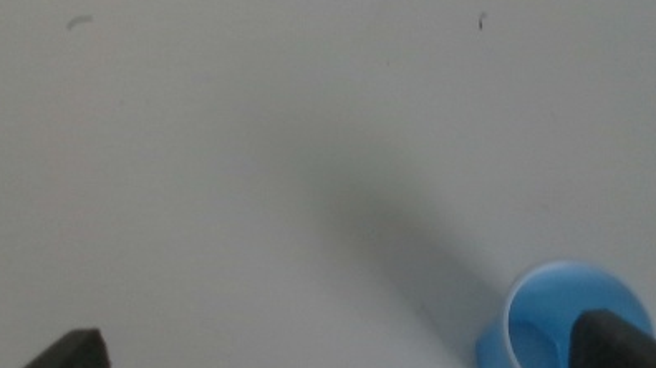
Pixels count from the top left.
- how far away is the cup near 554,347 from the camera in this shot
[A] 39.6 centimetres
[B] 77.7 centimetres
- A
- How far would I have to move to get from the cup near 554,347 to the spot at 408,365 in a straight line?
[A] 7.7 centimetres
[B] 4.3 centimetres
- A
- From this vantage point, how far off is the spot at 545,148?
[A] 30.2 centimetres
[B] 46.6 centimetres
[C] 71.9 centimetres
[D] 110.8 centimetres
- B
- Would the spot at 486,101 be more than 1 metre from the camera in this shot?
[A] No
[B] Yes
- A
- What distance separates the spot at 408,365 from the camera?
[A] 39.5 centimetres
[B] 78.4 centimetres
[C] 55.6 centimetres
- A
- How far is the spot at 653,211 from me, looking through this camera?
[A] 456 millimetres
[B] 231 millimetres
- A
